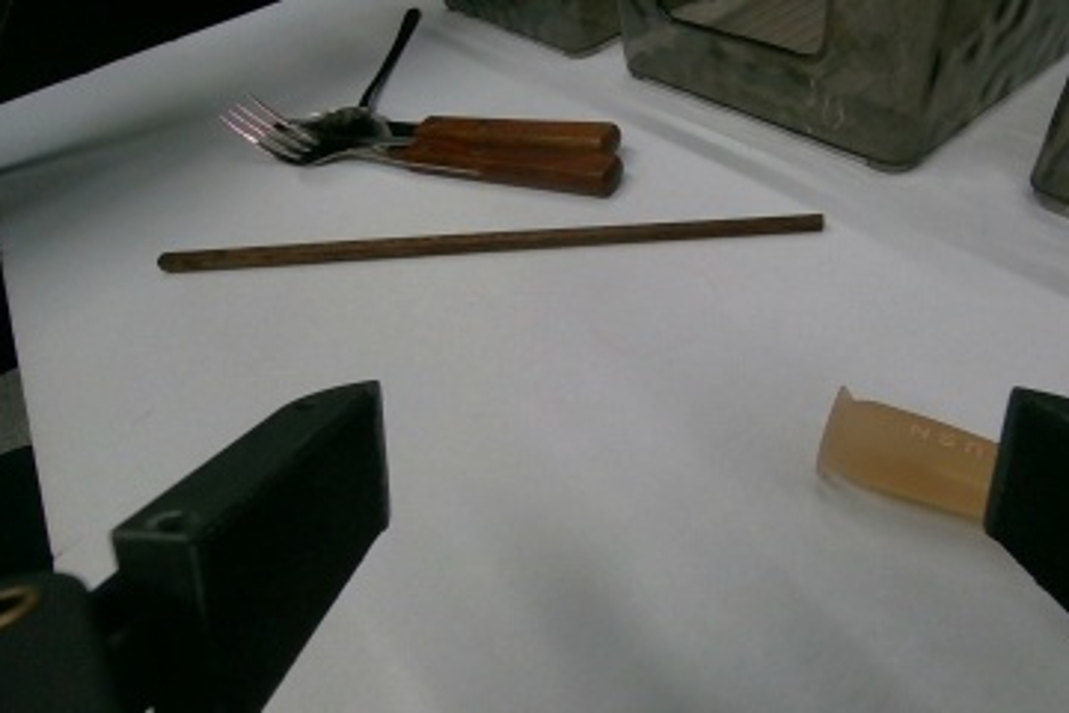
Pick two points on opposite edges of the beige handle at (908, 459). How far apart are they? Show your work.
Physical size ≈ 1.8 cm
Edge pixels: (896, 496), (922, 417)
Apparent size = √((922 - 896)² + (496 - 417)²) = 83 px
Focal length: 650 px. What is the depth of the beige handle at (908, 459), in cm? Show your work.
Distance = focal length · physical size / apparent size = 650 · 1.8 / 83 = 14.1 cm
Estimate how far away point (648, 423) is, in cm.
16.7
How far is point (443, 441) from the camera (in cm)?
17.5
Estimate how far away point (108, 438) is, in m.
0.198
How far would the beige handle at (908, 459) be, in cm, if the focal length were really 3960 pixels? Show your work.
Distance = focal length · physical size / apparent size = 3960 · 1.8 / 83 = 85.9 cm
